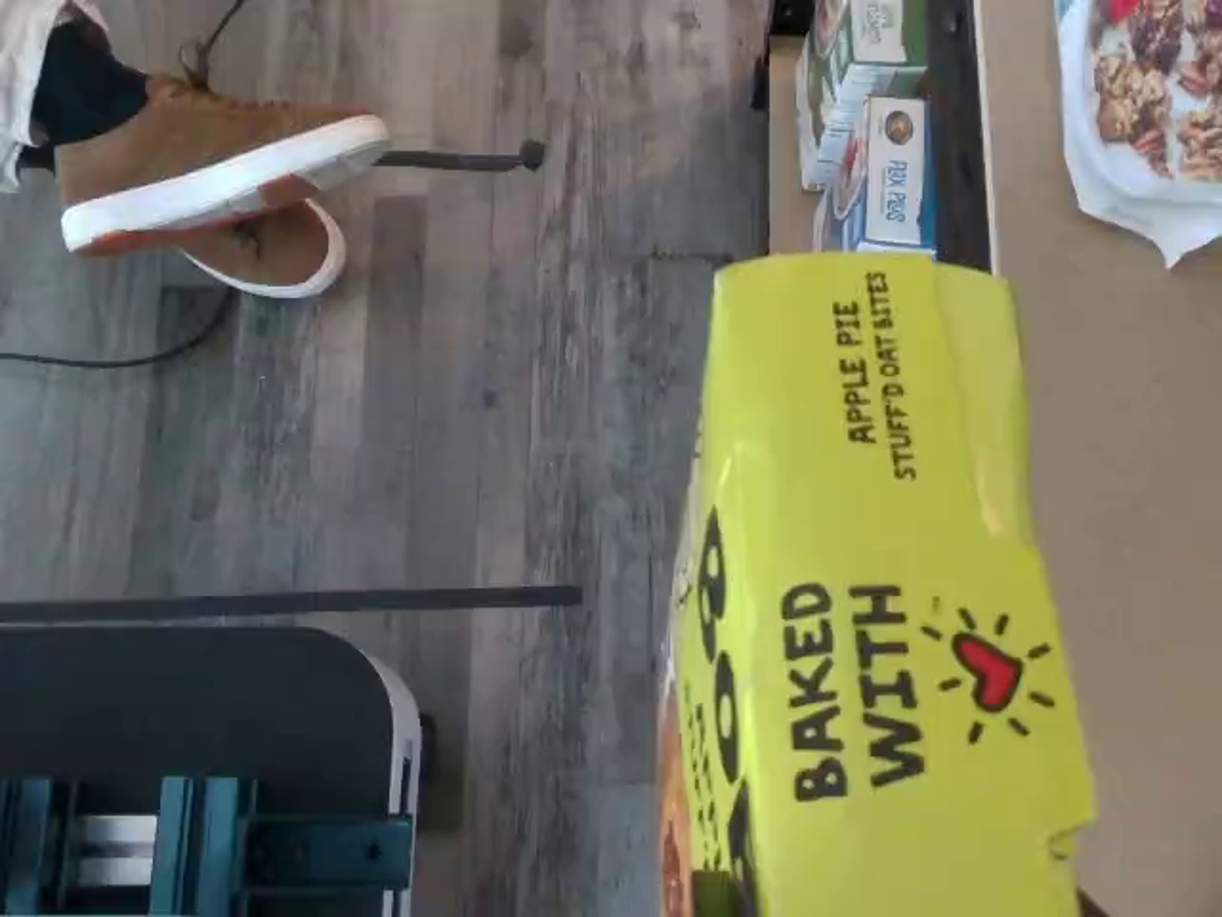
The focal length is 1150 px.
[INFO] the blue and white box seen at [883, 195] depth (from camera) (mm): 869
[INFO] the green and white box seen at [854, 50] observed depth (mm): 900
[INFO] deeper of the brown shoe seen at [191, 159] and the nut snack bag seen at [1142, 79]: brown shoe
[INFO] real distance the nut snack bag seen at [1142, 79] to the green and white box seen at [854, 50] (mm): 601
